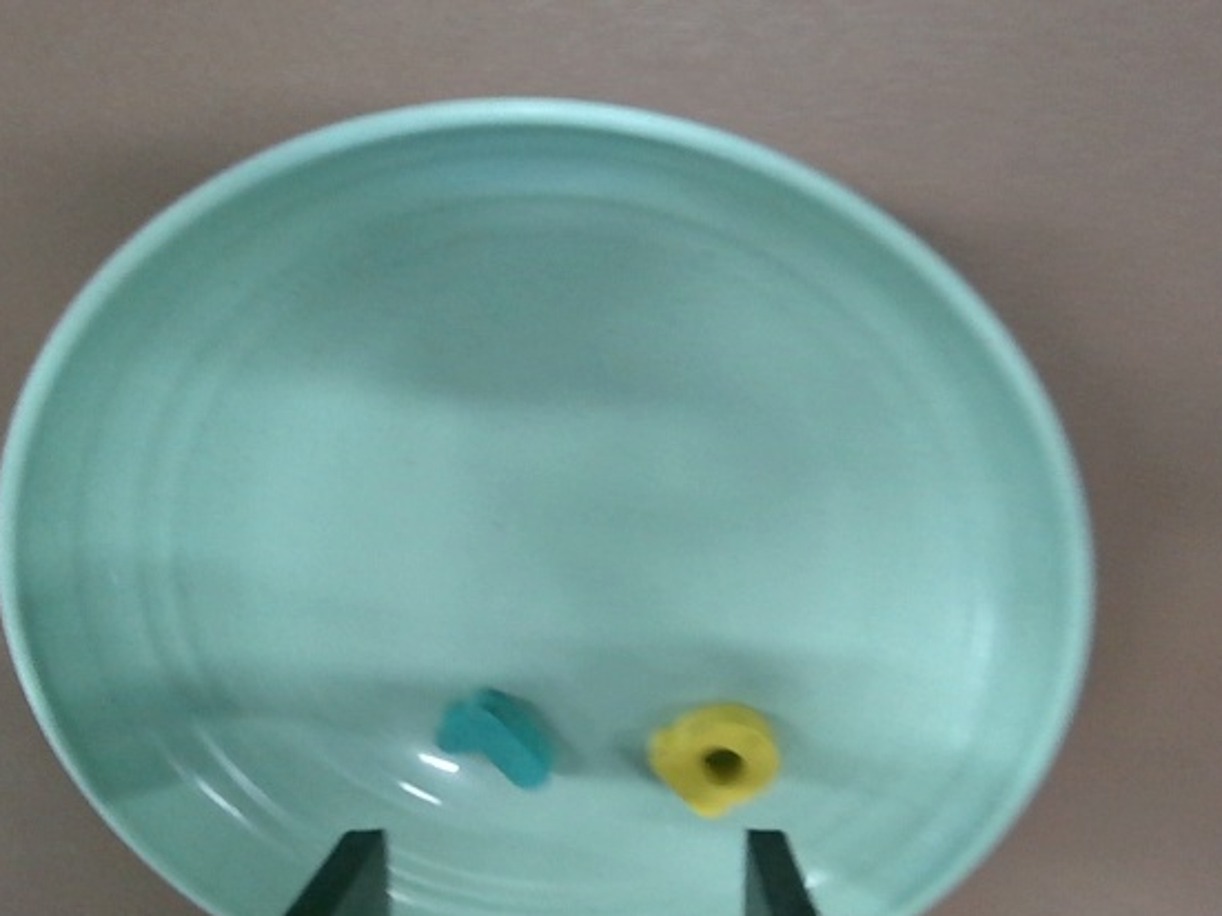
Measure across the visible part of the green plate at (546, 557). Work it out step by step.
Actual size ≈ 19.0 cm
Edge pixels: (56, 328), (1035, 790)
Size in pixels = √((1035 − 56)² + (790 − 328)²) = 1083 px
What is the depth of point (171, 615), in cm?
17.4
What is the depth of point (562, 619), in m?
0.181
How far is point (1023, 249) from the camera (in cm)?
14.9
